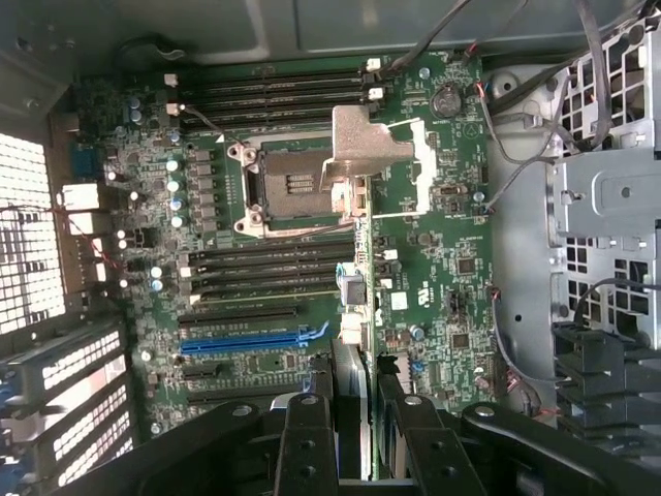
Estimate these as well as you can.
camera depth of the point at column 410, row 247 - 311 mm
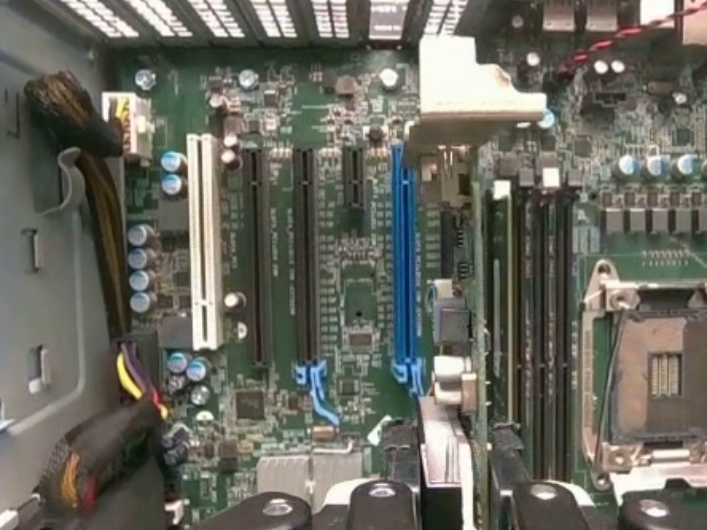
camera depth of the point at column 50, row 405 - 222 mm
